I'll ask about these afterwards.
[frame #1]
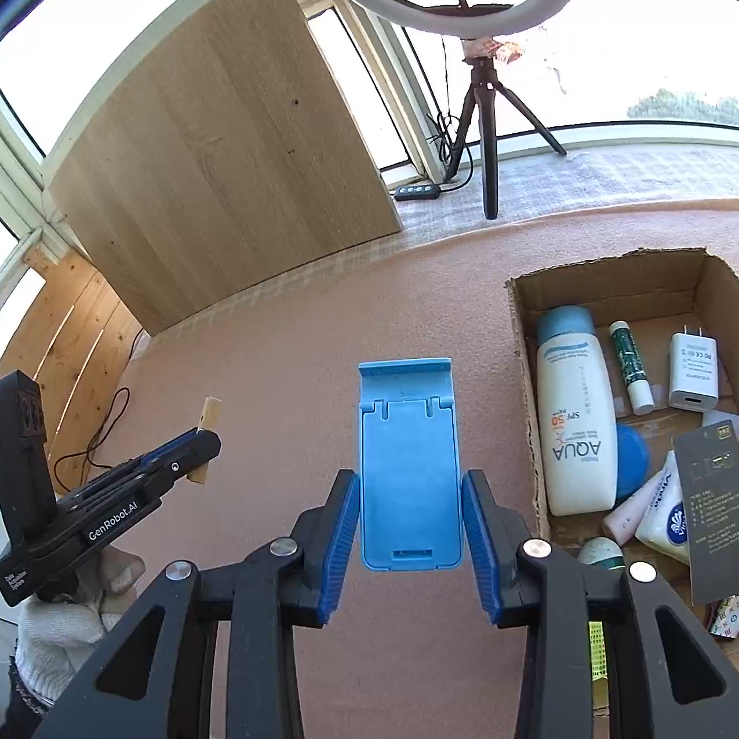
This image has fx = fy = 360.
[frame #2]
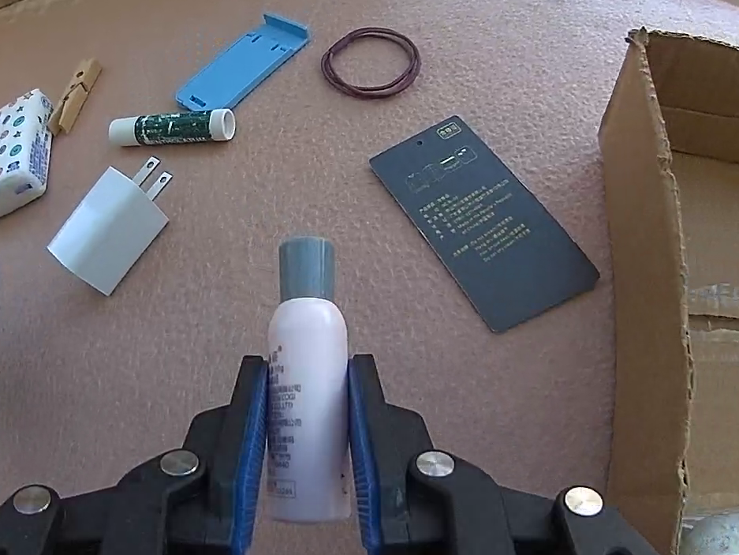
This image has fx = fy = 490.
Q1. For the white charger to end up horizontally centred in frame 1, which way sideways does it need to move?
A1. Left

